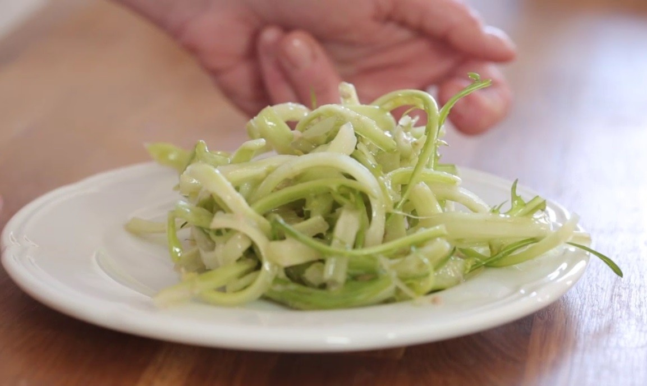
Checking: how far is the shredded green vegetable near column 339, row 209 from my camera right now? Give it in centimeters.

42 centimeters

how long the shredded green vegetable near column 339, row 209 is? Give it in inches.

6 inches

